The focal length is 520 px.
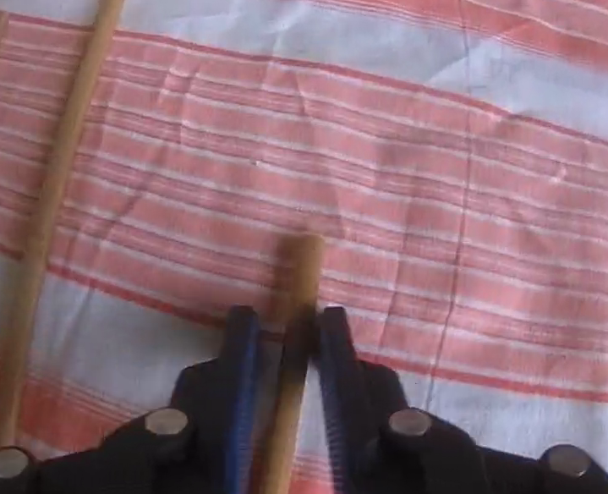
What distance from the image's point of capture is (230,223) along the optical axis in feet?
0.45

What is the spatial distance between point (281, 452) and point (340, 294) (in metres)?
0.04

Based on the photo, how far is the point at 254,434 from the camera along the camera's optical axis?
122mm

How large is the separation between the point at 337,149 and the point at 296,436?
7.8 cm

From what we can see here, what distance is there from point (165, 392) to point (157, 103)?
0.276 feet

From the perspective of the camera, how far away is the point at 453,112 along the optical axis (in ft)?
0.49

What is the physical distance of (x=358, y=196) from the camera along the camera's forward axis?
0.461 feet

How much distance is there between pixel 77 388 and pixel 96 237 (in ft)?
0.14

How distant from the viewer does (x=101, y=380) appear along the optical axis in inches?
4.86

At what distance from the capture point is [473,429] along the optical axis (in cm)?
12.1

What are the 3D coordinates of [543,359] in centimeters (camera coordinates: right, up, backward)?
(6.3, -3.1, -12.6)

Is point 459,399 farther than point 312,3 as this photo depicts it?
No

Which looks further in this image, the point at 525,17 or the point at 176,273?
the point at 525,17

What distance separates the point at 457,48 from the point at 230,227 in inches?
3.69

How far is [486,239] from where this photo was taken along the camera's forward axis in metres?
0.14

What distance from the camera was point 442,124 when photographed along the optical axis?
0.484 feet

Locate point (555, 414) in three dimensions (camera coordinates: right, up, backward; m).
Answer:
(0.066, -0.045, -0.121)

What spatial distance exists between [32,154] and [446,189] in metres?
0.12

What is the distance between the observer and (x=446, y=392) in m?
0.12

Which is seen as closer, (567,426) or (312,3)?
(567,426)

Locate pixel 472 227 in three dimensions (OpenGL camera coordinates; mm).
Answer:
(46, 4, -138)
